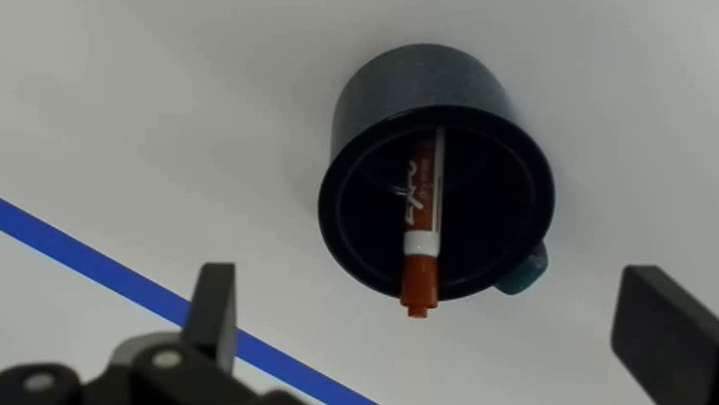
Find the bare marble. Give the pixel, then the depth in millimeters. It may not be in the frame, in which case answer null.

null

Roughly how far is the point at (525, 351) from the point at (306, 36) in the actual scene? Tell me briefly.

Around 256 mm.

Tell me the distance between the camera and the point at (427, 387). Answer in a sentence.

It's about 501 mm away.

Tell me the distance from the viewpoint to the reddish-brown marker. Answer in a sentence. It may not be in the frame, in which case answer null.

The reddish-brown marker sits about 325 mm away.

